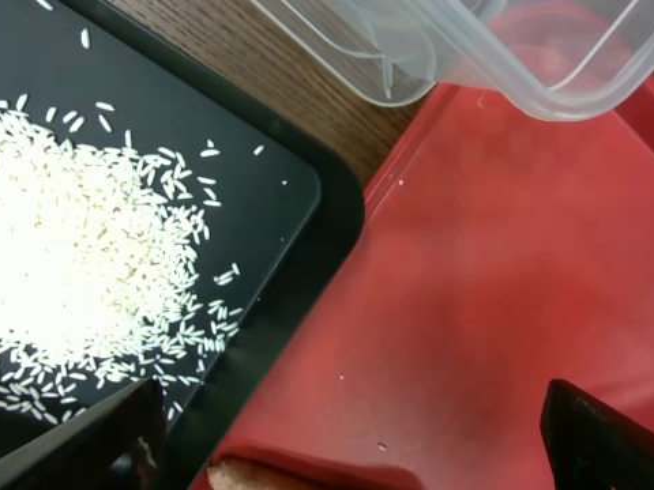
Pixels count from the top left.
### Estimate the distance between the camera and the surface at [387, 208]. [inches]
Approximately 7.9 in

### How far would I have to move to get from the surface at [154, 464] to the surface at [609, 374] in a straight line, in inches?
Approximately 10.4 in

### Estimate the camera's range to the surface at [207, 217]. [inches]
Approximately 7.4 in

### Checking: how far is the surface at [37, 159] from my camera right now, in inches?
Approximately 6.7 in

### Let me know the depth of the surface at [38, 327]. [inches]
Approximately 7.6 in

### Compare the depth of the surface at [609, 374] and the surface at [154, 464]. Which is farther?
The surface at [609, 374]

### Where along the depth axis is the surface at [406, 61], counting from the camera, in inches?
Approximately 6.9 in

